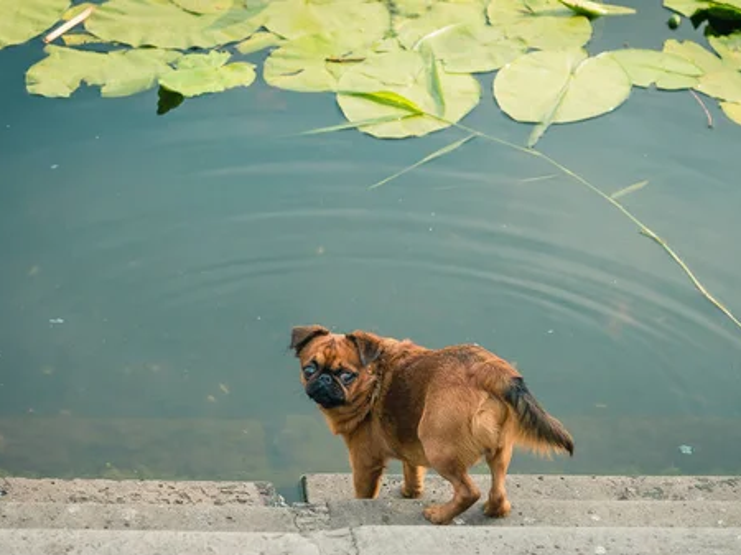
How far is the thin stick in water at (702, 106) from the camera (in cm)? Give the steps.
Edge pixels: (692, 90), (712, 128)
Actual size ≈ 28.0 cm
Apparent size = √((712 - 692)² + (128 - 90)²) = 43 px
Focal length ≈ 1200 px
Depth = focal length × actual size / apparent size = 1200 × 28.0 / 43 = 781.4 cm
